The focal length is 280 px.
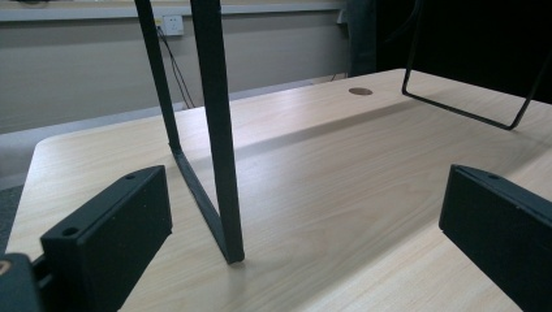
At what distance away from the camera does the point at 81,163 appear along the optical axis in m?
0.29

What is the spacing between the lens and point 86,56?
4.695 feet

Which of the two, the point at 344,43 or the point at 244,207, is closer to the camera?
the point at 244,207

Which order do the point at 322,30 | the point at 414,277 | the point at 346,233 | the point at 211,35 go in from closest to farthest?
the point at 211,35 < the point at 414,277 < the point at 346,233 < the point at 322,30

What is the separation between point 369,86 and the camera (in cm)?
53.6

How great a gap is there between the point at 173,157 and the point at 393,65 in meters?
1.14

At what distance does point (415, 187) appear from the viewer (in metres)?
0.26

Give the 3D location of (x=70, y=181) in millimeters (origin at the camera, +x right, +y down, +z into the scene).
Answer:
(-194, 24, 265)

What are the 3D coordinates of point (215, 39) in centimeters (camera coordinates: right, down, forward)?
(-2.4, -4.5, 10.9)

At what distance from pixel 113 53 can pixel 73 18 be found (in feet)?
0.71

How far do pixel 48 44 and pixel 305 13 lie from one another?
5.005 ft

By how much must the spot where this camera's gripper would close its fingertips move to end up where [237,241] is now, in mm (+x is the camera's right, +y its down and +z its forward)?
(-33, 44, 57)

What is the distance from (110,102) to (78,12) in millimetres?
452

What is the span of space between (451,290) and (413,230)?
50 millimetres

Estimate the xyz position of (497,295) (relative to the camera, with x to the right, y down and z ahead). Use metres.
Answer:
(0.131, 0.082, 0.165)

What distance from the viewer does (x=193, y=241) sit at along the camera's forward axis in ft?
0.66

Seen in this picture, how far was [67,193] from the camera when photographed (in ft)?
0.82

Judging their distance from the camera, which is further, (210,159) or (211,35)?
(210,159)

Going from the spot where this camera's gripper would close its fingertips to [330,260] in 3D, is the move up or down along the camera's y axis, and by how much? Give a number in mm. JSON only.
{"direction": "down", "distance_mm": 62}

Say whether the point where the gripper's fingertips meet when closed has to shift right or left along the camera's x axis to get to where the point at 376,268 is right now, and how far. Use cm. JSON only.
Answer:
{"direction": "right", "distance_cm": 5.6}

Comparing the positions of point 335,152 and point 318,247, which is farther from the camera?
point 335,152

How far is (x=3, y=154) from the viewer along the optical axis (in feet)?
4.36

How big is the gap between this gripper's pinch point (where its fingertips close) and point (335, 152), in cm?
21.0

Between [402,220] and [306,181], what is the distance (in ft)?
0.29

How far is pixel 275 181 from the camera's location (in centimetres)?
26.7

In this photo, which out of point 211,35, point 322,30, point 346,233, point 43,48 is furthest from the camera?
point 322,30

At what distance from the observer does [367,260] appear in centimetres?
18.8
